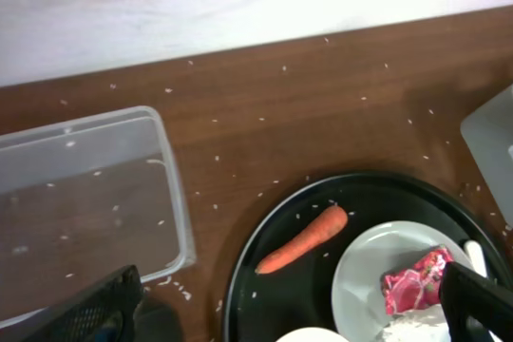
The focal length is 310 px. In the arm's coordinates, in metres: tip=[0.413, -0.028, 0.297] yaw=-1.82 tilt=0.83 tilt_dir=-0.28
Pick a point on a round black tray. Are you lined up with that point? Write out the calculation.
Round black tray: at (276, 302)
Spot straight below the gripper: (281, 289)
Error right in the picture ≈ -0.005 m
Error up in the picture ≈ -0.015 m
Picture right, in the arm's axes = (cos(yaw), sin(yaw)) = (cos(-1.82), sin(-1.82)) = (-0.247, -0.969)
Picture up, in the arm's axes = (-sin(yaw), cos(yaw)) = (0.969, -0.247)
Move = error right × picture right + error up × picture up = -0.005 × (-0.247, -0.969) + (-0.015) × (0.969, -0.247) = (-0.013, 0.009) m
New position = tip + move = (0.413, -0.028) + (-0.013, 0.009) = (0.400, -0.019) m
Distance to move = √((-0.013)² + 0.009²) = 0.016 m
Lined up (within 0.02 m)? 0.016 < 0.02, so yes
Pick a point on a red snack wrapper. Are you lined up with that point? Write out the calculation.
Red snack wrapper: at (409, 285)
Spot straight below the gripper: (281, 289)
Error right in the picture ≈ 0.148 m
Error up in the picture ≈ 0.006 m
Picture right, in the arm's axes = (cos(yaw), sin(yaw)) = (cos(-1.82), sin(-1.82)) = (-0.247, -0.969)
Picture up, in the arm's axes = (-sin(yaw), cos(yaw)) = (0.969, -0.247)
Move = error right × picture right + error up × picture up = 0.148 × (-0.247, -0.969) + 0.006 × (0.969, -0.247) = (-0.031, -0.145) m
New position = tip + move = (0.413, -0.028) + (-0.031, -0.145) = (0.382, -0.173) m
Distance to move = √((-0.031)² + (-0.145)²) = 0.148 m
Lined up (within 0.02 m)? 0.148 ≥ 0.02, so no
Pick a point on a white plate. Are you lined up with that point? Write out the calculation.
White plate: at (392, 245)
Spot straight below the gripper: (281, 289)
Error right in the picture ≈ 0.142 m
Error up in the picture ≈ 0.055 m
Picture right, in the arm's axes = (cos(yaw), sin(yaw)) = (cos(-1.82), sin(-1.82)) = (-0.247, -0.969)
Picture up, in the arm's axes = (-sin(yaw), cos(yaw)) = (0.969, -0.247)
Move = error right × picture right + error up × picture up = 0.142 × (-0.247, -0.969) + 0.055 × (0.969, -0.247) = (0.018, -0.151) m
New position = tip + move = (0.413, -0.028) + (0.018, -0.151) = (0.431, -0.179) m
Distance to move = √(0.018² + (-0.151)²) = 0.152 m
Lined up (within 0.02 m)? 0.152 ≥ 0.02, so no
